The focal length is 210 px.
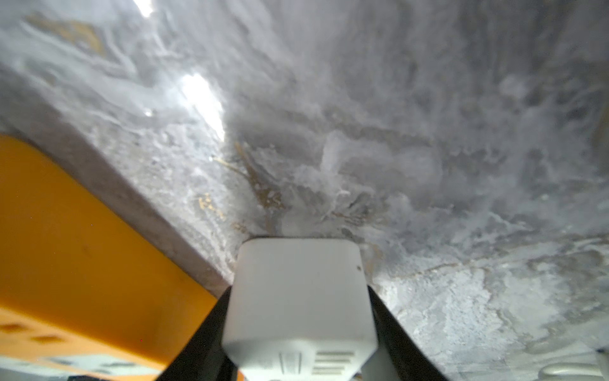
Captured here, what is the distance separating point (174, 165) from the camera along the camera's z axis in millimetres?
62

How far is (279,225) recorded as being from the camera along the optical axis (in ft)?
0.257

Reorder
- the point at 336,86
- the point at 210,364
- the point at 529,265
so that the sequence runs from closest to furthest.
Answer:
1. the point at 336,86
2. the point at 210,364
3. the point at 529,265

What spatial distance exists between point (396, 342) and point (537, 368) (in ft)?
0.909

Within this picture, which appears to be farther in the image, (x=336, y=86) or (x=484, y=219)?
(x=484, y=219)

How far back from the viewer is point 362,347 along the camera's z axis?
0.212 feet

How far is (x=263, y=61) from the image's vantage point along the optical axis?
1.76 inches

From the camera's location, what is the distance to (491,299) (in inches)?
4.57

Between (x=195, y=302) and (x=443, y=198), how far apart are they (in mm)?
115

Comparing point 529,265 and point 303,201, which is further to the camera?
point 529,265

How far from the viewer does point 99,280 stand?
2.63 inches

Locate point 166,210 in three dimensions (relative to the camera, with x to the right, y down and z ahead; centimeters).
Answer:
(-4.6, 1.0, 7.4)

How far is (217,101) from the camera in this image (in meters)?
0.050

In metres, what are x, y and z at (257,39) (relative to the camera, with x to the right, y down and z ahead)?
(-0.008, -0.026, 0.042)

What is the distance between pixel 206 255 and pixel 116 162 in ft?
0.157

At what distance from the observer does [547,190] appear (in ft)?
0.218

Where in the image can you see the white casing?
(298, 297)

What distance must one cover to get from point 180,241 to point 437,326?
0.551 feet
